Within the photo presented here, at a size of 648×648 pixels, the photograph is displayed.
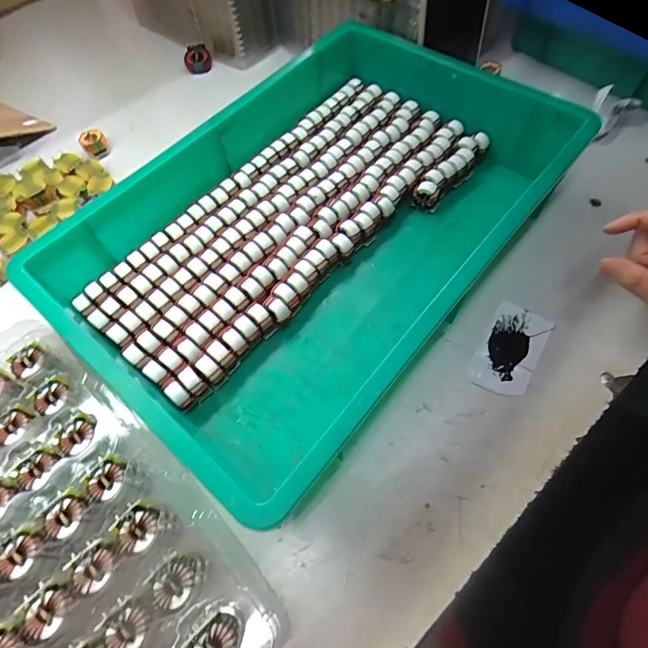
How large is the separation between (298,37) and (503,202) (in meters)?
0.37

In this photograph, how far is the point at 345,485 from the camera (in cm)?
29.8

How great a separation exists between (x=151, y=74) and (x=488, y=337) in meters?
0.58

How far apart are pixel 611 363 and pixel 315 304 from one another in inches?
10.03

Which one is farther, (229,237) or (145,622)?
(229,237)

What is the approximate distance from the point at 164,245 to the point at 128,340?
0.10m

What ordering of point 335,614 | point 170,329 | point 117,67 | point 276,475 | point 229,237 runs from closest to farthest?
point 335,614 < point 276,475 < point 170,329 < point 229,237 < point 117,67

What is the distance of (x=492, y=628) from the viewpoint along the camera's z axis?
423 mm

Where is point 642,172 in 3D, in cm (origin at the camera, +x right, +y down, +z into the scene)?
(34.7, -16.5, 45.0)

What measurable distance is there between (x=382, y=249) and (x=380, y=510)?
236 mm

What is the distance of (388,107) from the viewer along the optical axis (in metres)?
0.46

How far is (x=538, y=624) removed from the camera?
416mm

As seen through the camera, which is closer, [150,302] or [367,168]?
[150,302]

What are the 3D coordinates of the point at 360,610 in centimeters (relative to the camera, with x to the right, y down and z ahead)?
(2.4, 18.9, 26.5)

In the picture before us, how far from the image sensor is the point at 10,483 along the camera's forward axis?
0.880 feet

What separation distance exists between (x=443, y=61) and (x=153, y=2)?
43.7 cm

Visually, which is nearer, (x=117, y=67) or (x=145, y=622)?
(x=145, y=622)

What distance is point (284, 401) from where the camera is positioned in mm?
331

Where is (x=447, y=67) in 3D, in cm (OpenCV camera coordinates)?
(12.5, -26.2, 42.0)

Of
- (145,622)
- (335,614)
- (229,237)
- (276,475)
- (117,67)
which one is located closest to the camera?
(145,622)

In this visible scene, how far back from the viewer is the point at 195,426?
1.052 ft

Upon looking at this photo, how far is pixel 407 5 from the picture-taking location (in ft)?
1.34

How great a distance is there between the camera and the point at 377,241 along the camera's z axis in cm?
40.4
